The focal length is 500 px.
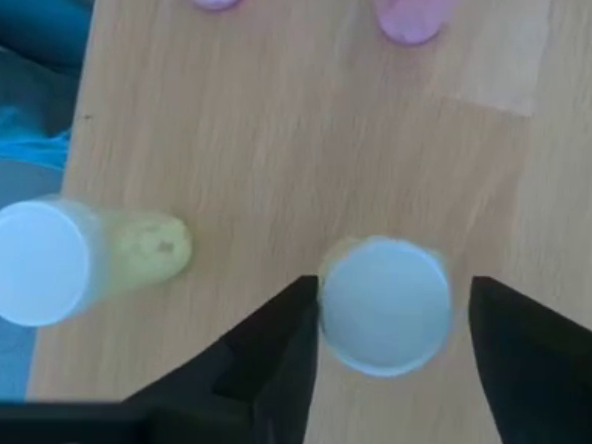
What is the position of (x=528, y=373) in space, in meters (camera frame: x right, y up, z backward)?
(0.037, -0.024, -0.074)

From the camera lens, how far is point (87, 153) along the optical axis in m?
0.172

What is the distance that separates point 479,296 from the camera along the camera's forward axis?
9.4 centimetres

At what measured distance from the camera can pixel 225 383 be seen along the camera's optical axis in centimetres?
6.2

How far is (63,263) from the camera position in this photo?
0.104 metres

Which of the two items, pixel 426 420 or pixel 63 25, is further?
pixel 63 25

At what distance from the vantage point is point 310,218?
6.25 inches

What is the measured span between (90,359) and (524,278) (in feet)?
0.476

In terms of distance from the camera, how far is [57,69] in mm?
851

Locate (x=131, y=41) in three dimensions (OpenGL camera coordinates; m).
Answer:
(-0.054, 0.060, -0.168)

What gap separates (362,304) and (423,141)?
3.10 inches

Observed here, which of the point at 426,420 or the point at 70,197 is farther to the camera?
the point at 70,197

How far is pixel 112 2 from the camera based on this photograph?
0.169m

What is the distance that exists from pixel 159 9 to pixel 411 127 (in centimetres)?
9.2

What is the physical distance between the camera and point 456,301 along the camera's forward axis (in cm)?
15.1

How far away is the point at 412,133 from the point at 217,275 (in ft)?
0.257

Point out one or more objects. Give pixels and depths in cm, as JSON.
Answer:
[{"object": "white-capped bottle", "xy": [385, 305], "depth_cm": 8.9}, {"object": "yellow bottle", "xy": [54, 260], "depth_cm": 10.4}]
